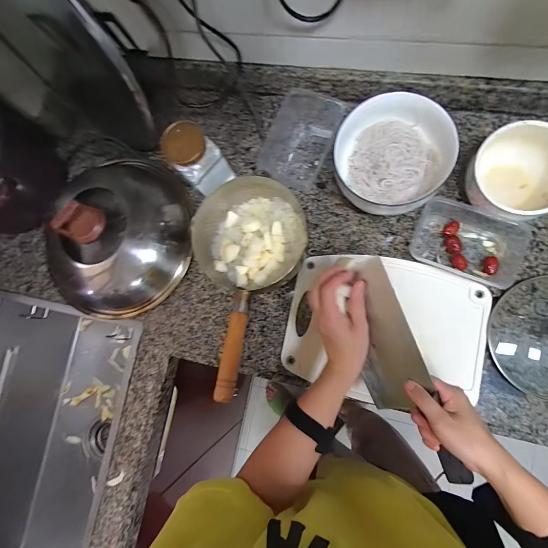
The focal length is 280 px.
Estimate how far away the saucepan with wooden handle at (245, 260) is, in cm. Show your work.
Edges: (206, 196), (233, 394)
Actual size ≈ 36.1 cm
Apparent size = √((233 − 206)² + (394 − 196)²) = 200 px
Depth = focal length × actual size / apparent size = 280 × 36.1 / 200 = 50.5 cm
